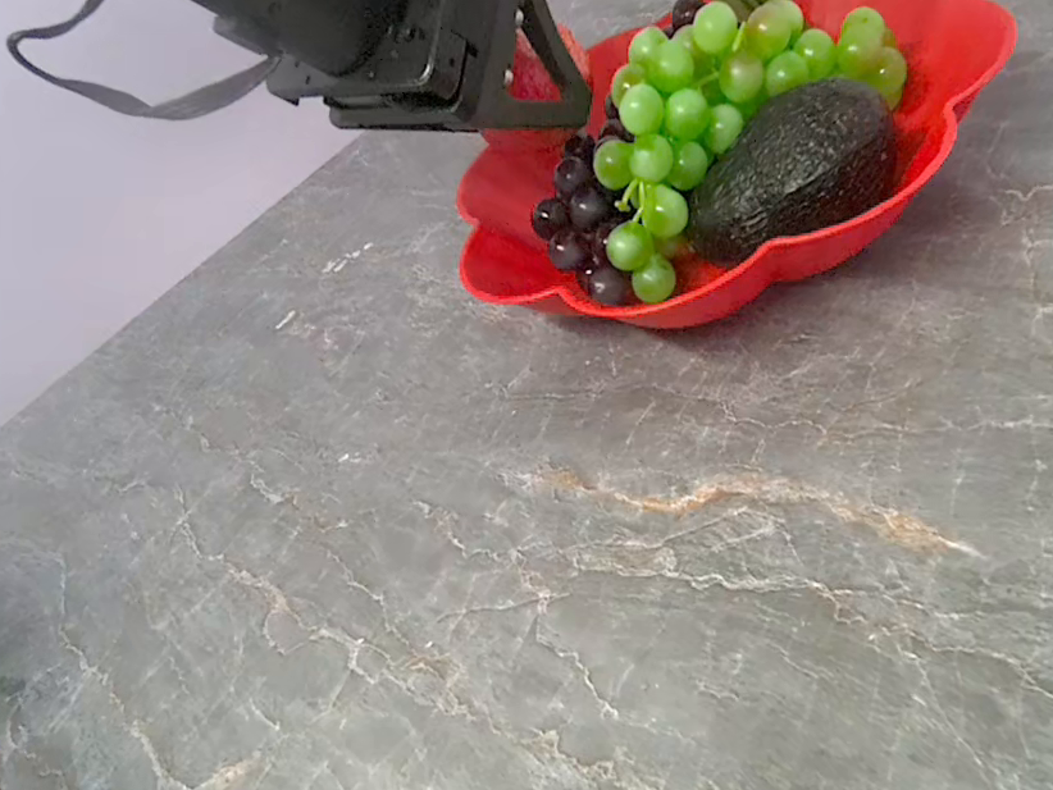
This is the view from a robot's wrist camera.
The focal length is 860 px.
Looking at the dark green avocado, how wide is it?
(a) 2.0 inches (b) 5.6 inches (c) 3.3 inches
a
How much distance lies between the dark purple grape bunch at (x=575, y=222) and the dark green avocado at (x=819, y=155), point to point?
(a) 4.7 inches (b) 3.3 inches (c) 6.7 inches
a
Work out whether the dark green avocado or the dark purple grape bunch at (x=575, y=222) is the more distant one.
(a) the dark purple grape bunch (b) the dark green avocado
a
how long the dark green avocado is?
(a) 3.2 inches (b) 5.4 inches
a
